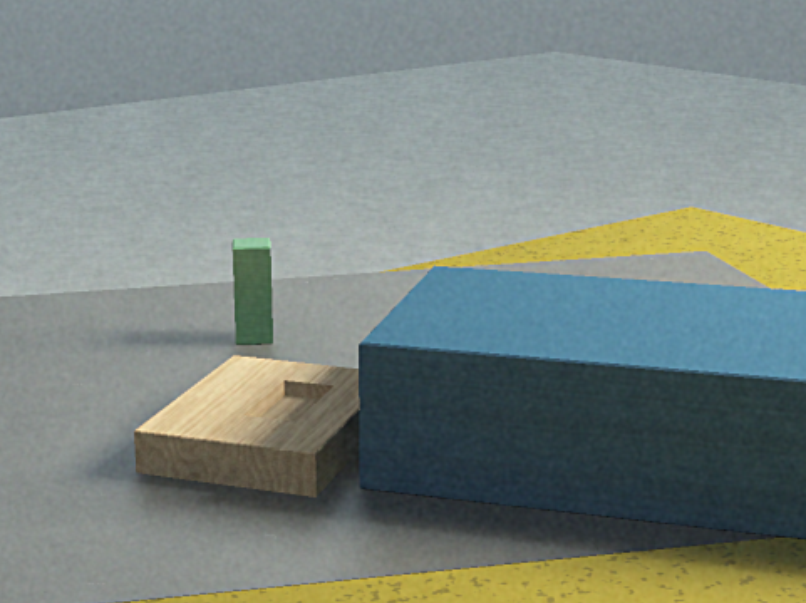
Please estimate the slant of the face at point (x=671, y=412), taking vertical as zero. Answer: 0°.
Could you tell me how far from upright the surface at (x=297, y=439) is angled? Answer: 90°.
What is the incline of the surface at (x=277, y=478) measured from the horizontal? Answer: 90°.
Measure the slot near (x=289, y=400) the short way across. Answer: 2.3 centimeters.
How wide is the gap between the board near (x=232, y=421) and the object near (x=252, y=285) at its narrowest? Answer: 6.9 centimeters.
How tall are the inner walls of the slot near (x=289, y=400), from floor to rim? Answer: 0.7 centimeters.
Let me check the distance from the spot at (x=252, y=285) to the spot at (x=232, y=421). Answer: 15.5 centimeters.
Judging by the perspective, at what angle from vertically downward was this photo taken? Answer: 74°.
